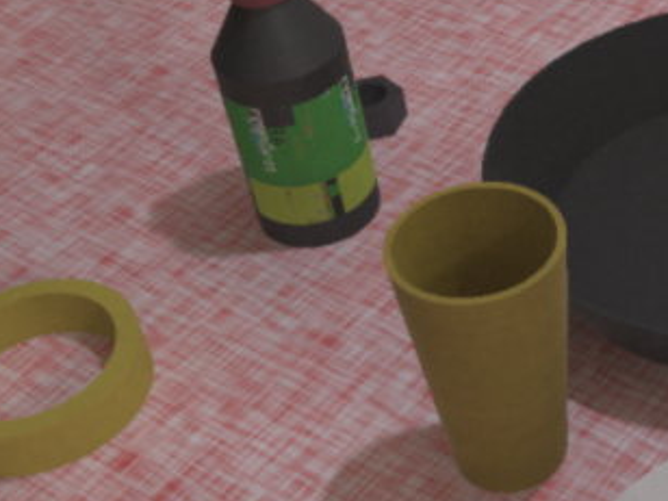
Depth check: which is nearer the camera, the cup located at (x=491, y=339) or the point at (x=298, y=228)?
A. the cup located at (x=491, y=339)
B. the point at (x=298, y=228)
A
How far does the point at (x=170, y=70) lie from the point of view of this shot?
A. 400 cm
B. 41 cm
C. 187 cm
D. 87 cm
D
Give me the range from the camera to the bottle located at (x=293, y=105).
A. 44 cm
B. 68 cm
B
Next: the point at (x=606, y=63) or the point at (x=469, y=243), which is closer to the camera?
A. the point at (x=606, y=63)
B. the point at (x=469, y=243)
B
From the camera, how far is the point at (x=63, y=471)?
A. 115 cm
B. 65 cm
B
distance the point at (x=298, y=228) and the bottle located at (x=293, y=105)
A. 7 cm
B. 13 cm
A
